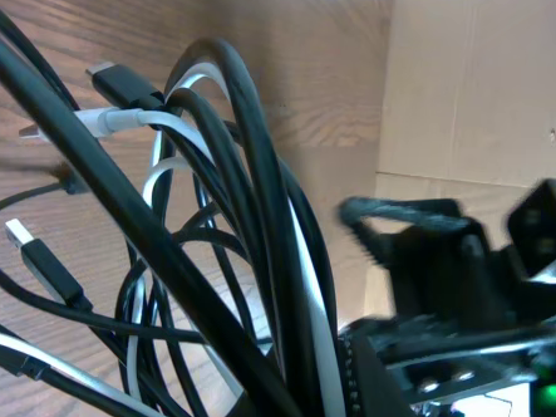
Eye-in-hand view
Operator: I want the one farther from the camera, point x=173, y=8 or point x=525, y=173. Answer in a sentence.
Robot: Ranking point x=173, y=8 and point x=525, y=173 by depth, the farther comes out as point x=525, y=173.
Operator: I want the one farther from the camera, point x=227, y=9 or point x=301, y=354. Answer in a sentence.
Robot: Ranking point x=227, y=9 and point x=301, y=354 by depth, the farther comes out as point x=227, y=9.
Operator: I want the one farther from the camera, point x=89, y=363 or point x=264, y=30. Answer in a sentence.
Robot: Ranking point x=89, y=363 and point x=264, y=30 by depth, the farther comes out as point x=264, y=30.
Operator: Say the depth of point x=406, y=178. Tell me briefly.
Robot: The photo places point x=406, y=178 at a depth of 37.1 in.
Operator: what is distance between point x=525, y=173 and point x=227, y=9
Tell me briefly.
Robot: Going straight from point x=525, y=173 to point x=227, y=9 covers 27.9 in.
